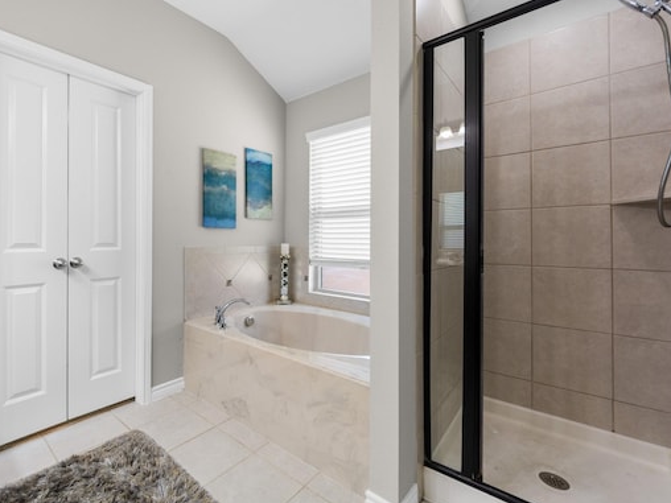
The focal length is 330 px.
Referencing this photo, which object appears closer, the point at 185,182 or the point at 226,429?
the point at 226,429

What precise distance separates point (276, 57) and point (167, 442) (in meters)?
2.74

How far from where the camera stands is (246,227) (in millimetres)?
2698

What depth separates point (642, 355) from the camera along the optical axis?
5.83 feet

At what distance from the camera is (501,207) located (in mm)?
2103

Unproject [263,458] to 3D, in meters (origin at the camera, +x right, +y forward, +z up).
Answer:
(-0.35, 1.60, -0.99)

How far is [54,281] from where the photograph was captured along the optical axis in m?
1.68

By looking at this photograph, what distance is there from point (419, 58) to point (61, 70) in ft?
6.13

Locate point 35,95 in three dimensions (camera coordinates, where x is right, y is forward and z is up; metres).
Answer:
(-1.58, 1.56, 0.82)

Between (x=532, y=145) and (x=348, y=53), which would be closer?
(x=532, y=145)

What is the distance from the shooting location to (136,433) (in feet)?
5.58

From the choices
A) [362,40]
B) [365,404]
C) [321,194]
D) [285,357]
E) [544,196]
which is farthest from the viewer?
[321,194]

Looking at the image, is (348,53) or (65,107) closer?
(65,107)

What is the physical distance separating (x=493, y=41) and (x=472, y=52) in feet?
1.24

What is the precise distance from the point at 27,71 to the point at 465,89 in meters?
2.11

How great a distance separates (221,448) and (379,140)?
5.34 feet

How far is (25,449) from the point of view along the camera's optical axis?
1535 mm

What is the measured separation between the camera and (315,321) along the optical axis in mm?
2704

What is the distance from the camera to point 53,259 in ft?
5.46

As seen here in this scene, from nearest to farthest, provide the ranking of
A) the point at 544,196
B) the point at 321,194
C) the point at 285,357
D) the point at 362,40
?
the point at 285,357 → the point at 544,196 → the point at 362,40 → the point at 321,194

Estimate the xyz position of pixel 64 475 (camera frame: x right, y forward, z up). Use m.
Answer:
(-1.18, 1.36, -0.97)

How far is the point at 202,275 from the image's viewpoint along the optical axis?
234 centimetres

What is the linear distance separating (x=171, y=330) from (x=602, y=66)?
2.89 m
